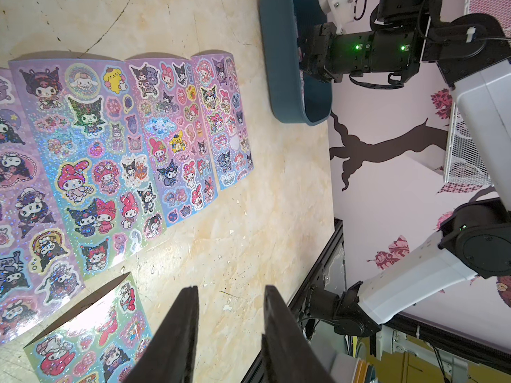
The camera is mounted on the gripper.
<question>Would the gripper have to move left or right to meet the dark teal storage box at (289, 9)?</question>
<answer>Confirmed: right.</answer>
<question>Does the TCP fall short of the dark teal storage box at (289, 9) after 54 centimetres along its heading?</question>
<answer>No.</answer>
